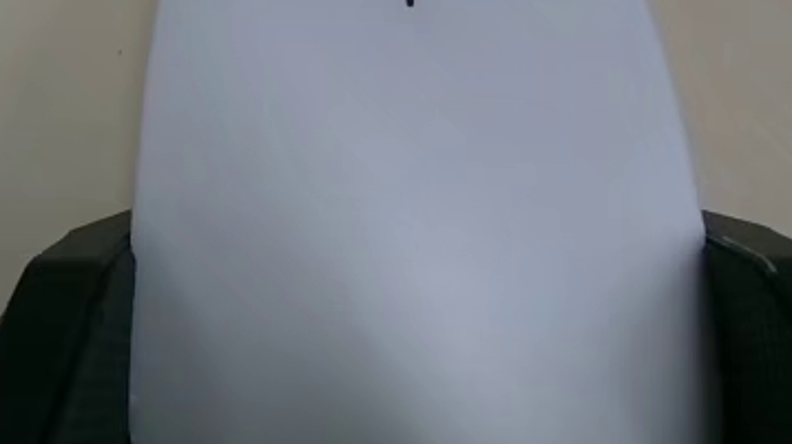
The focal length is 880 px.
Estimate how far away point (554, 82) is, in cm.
9.2
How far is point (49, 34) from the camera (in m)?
0.115
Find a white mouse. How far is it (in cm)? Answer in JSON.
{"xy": [421, 374], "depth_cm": 7.4}
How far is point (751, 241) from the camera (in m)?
0.084
